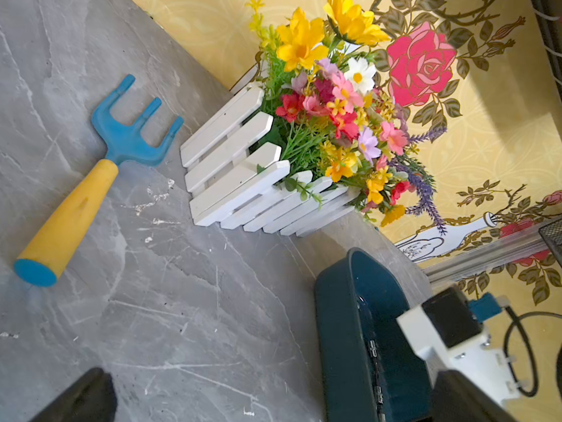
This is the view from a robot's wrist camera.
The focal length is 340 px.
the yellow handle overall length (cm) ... 9.9
